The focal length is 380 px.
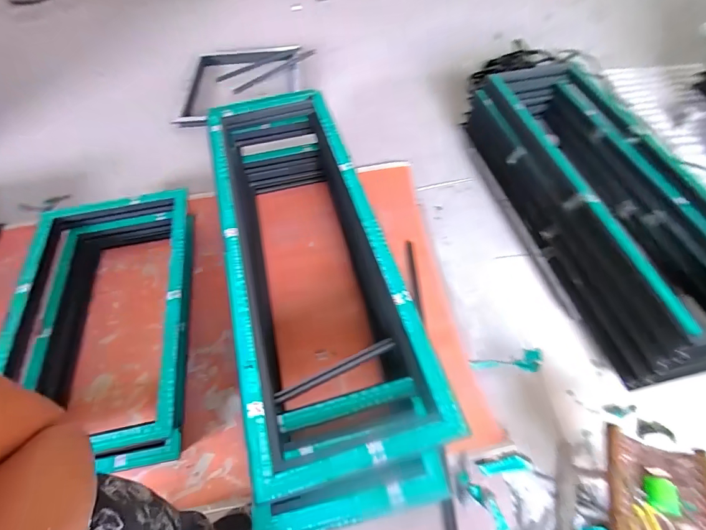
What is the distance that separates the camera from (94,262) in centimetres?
158.1

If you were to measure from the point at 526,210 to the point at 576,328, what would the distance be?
1.614ft

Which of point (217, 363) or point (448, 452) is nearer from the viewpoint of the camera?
point (448, 452)

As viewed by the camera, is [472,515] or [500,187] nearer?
[472,515]

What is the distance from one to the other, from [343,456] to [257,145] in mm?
1416

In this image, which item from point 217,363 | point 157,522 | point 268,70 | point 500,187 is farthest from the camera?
point 268,70

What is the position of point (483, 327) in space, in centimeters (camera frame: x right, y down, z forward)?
(49.0, 23.3, 144.7)

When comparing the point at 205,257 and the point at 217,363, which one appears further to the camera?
the point at 205,257

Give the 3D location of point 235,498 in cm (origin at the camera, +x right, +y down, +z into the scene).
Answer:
(-34.0, 67.3, 110.8)

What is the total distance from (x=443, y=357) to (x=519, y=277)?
17.88 inches

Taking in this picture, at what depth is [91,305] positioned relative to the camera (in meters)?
1.496

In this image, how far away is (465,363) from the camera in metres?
1.367

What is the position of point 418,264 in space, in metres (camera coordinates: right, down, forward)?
(0.270, -0.004, 1.590)

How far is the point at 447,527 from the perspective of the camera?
1.068 meters

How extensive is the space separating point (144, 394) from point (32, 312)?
667 millimetres

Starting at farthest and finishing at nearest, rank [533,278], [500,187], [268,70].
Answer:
[268,70] → [500,187] → [533,278]

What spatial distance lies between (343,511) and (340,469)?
0.218 meters

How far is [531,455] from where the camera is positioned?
1.196 m

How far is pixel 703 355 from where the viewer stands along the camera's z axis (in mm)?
1101

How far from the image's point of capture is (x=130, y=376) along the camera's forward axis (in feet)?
4.440

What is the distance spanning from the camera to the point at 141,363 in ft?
4.542

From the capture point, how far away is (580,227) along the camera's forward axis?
1.337 metres

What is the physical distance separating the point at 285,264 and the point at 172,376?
66.4cm
